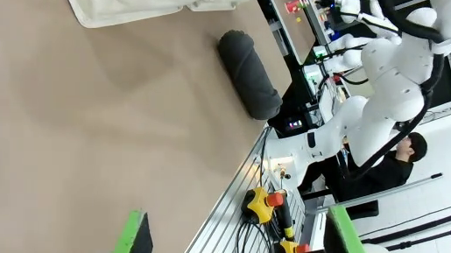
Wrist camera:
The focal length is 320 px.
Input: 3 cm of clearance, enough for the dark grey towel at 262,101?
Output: no
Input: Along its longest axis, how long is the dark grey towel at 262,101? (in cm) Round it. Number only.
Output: 21
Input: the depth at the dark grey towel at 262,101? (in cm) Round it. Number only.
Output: 69
